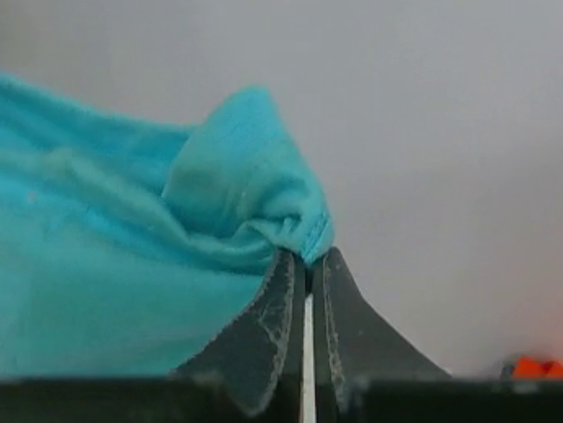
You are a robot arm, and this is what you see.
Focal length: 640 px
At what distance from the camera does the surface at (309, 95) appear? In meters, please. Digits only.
0.578
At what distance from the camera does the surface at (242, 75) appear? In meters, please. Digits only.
0.597
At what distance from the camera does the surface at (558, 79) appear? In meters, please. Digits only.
0.463
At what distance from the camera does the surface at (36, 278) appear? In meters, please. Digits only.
0.205
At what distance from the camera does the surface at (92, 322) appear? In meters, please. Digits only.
0.195
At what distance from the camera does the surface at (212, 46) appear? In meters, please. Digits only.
0.590
